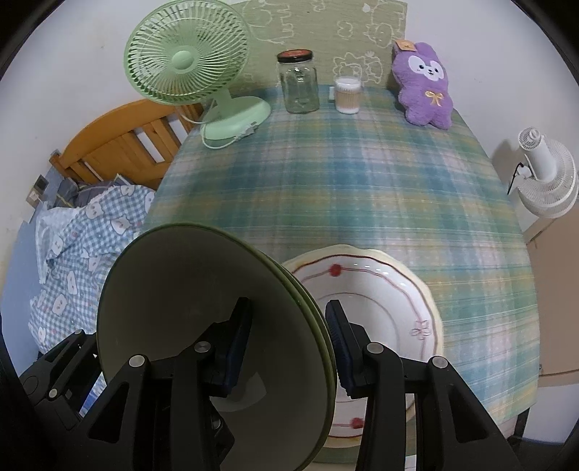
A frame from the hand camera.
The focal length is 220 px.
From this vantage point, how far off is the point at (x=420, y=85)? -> 30.3 centimetres
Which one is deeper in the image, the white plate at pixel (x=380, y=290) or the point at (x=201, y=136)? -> The point at (x=201, y=136)
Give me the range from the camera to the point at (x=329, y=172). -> 33.2 centimetres
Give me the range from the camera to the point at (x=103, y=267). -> 53.8 centimetres
